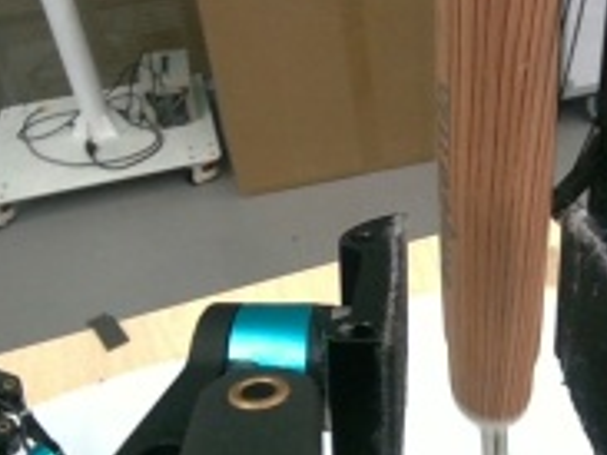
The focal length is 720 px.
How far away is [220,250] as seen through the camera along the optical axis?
1.858 metres

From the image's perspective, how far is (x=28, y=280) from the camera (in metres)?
1.870

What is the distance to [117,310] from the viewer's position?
5.669ft

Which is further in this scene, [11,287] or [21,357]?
[11,287]

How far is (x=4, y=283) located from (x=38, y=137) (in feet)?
2.053

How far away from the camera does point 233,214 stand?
1995mm

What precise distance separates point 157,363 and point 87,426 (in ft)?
0.281

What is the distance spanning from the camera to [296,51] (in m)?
1.870

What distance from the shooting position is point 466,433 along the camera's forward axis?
19.81 inches

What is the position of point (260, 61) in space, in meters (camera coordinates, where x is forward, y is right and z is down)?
(1.872, -0.100, -0.418)

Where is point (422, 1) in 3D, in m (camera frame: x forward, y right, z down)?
(1.853, 0.313, -0.582)

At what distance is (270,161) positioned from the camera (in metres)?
2.019

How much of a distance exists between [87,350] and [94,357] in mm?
14

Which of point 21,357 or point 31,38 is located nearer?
point 21,357

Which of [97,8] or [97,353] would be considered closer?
[97,353]

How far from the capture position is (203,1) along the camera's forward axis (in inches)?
69.82

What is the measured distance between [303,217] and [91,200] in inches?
25.00

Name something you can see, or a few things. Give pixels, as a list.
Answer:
- handle (499, 184)
